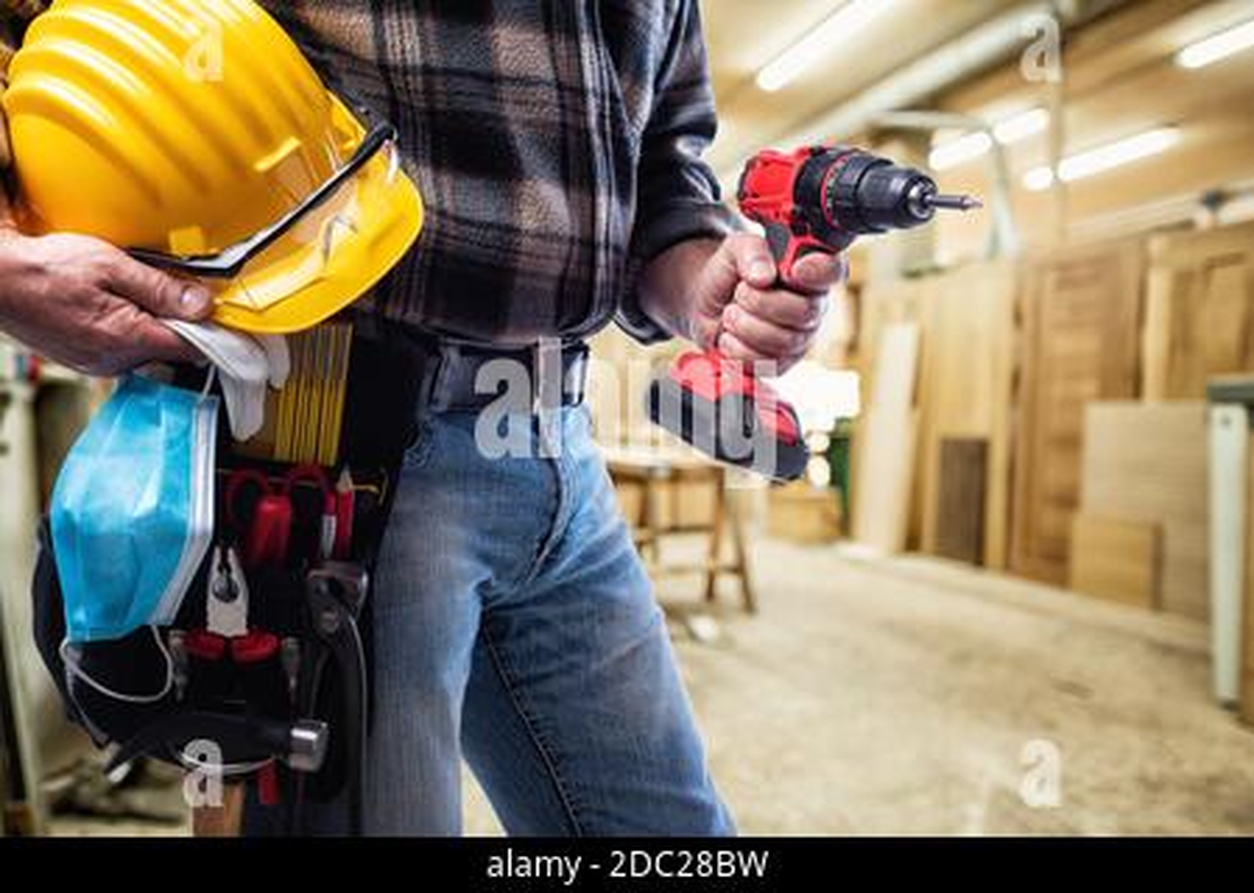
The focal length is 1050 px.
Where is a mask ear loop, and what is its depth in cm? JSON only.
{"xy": [113, 693], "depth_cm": 66.6}
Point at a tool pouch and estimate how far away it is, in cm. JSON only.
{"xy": [286, 626], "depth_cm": 67.9}
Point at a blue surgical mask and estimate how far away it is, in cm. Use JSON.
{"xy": [135, 509], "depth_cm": 60.7}
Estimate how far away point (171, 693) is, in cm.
68.0
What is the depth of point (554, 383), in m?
0.801
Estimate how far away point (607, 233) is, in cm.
76.4
